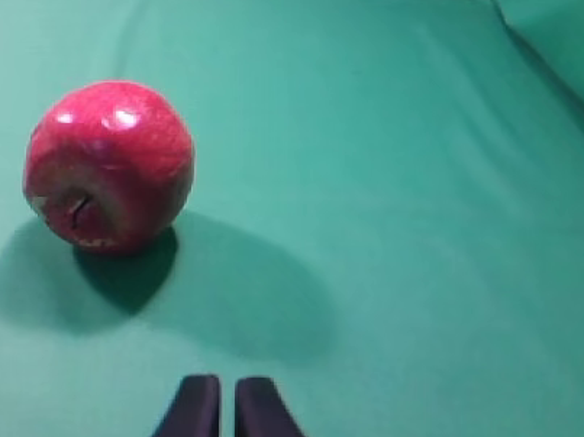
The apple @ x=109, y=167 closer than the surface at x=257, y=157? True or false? true
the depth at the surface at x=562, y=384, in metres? 0.314 m
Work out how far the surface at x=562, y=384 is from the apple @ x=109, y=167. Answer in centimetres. 21.1 cm
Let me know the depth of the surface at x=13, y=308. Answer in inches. 12.1 in
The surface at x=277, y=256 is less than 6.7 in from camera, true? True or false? false
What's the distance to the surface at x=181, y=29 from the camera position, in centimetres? 56.0 cm
